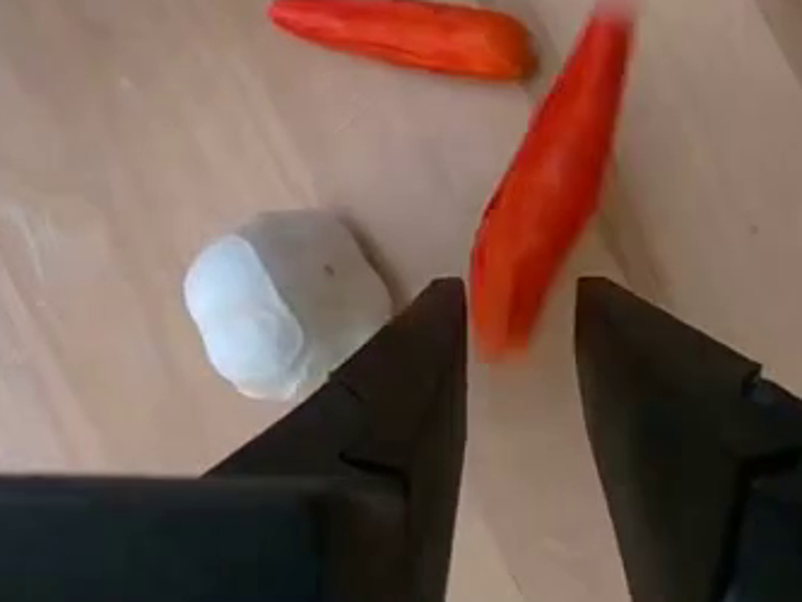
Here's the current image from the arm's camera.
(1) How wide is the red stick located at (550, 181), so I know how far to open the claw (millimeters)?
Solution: ~18 millimeters
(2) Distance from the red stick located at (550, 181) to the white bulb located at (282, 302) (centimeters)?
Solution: ~5.2 centimeters
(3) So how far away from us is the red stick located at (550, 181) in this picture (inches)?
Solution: ~5.7 inches
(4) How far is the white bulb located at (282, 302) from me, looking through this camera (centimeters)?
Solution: ~13.3 centimeters
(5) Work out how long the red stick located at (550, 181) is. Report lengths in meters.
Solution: ~0.070 meters
